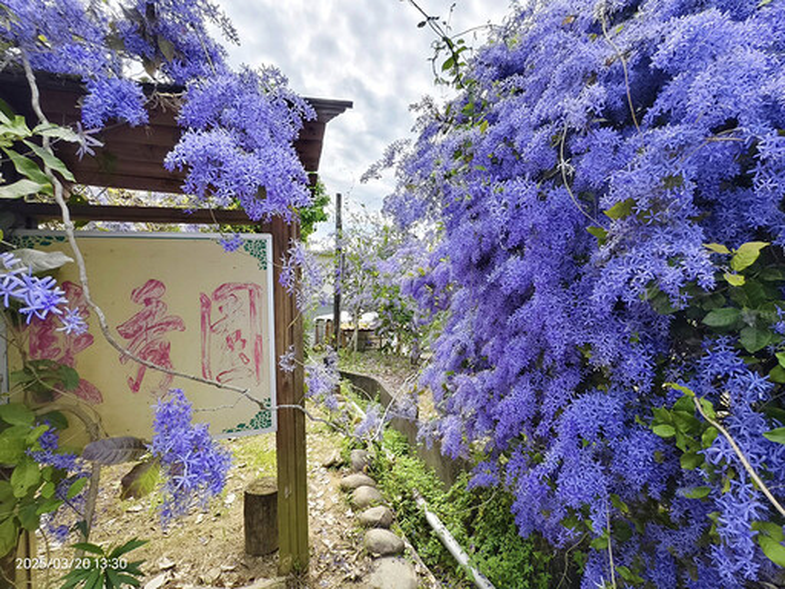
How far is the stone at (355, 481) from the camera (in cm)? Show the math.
Opposite edges: (339, 486), (373, 479)
Actual span: about 29.3 cm
Apparent span = sqrt((373 - 339)^2 + (486 - 479)^2) = 35 px
Focal length: about 340 px
Depth = focal length * actual span / apparent span = 340 * 29.3 / 35 = 284.6 cm
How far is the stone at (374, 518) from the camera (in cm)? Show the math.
Opposite edges: (358, 516), (394, 516)
Actual span: about 25.7 cm
Apparent span = 394 - 358 = 36 px
Depth = focal length * actual span / apparent span = 340 * 25.7 / 36 = 242.7 cm
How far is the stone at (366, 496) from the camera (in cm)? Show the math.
Opposite edges: (350, 498), (382, 498)
Actual span: about 25.8 cm
Apparent span = 382 - 350 = 32 px
Depth = focal length * actual span / apparent span = 340 * 25.8 / 32 = 274.1 cm
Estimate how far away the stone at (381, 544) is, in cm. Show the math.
Opposite edges: (363, 542), (404, 542)
Actual span: about 26.7 cm
Apparent span = 404 - 363 = 41 px
Depth = focal length * actual span / apparent span = 340 * 26.7 / 41 = 221.4 cm
